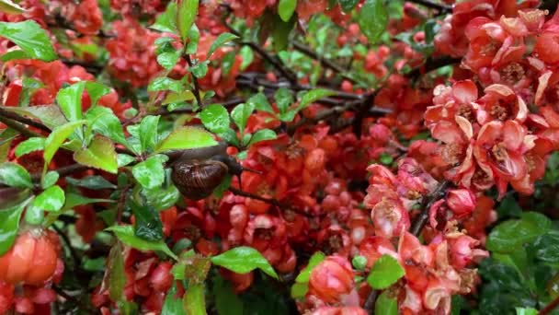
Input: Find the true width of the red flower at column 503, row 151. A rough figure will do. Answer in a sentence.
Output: Side to side, the width of the red flower at column 503, row 151 is about 3cm.
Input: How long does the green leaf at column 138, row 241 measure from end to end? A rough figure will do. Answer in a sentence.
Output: At full length, the green leaf at column 138, row 241 measures close to 4cm.
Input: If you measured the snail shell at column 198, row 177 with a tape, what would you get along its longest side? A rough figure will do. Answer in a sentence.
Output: Physically, the snail shell at column 198, row 177 is about 3cm in length.
